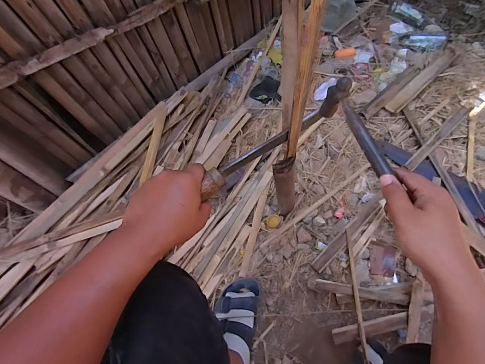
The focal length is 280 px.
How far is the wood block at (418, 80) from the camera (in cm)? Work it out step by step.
Opposite edges: (388, 111), (454, 51)
Actual size ≈ 32.0 cm
Size in the image = √((454 - 388)² + (111 - 51)²) = 89 px
Distance = focal length × actual size / size in the image = 280 × 32.0 / 89 = 100.7 cm
